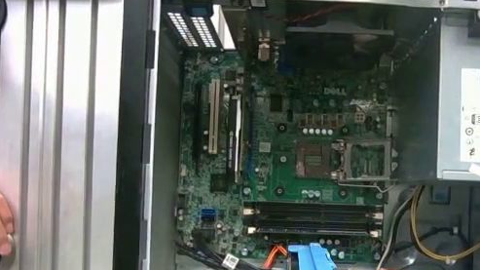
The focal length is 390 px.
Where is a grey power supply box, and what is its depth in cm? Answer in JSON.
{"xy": [464, 129], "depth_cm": 31.9}
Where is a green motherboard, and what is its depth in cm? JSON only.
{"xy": [282, 146], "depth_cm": 45.8}
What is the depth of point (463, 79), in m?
0.320
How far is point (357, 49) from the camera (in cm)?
35.5
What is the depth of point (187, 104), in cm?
45.7
